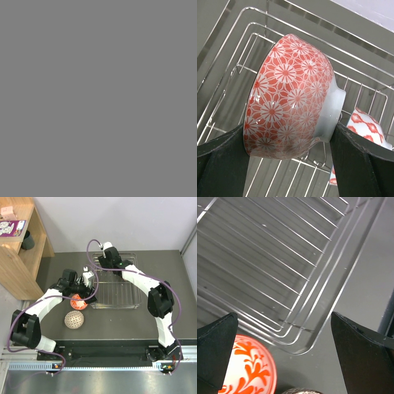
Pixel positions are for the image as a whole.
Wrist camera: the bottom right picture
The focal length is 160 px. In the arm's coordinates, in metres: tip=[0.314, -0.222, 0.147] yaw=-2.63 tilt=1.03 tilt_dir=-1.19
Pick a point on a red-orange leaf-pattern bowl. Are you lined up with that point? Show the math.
Red-orange leaf-pattern bowl: at (249, 370)
Going straight down, the gripper lands at: (268, 317)
Error right in the image ≈ -0.029 m
Error up in the image ≈ -0.079 m
Image right, in the arm's axes = (cos(yaw), sin(yaw)) = (cos(-2.63), sin(-2.63)) = (-0.872, -0.490)
Image up, in the arm's axes = (-sin(yaw), cos(yaw)) = (0.490, -0.872)
Move = error right × image right + error up × image up = -0.029 × (-0.872, -0.490) + (-0.079) × (0.490, -0.872) = (-0.013, 0.083) m
Target = tip + move = (0.314, -0.222) + (-0.013, 0.083) = (0.301, -0.139) m
Length of the move = √((-0.013)² + 0.083²) = 0.084 m
Lined up (within 0.02 m)? 0.084 ≥ 0.02, so no
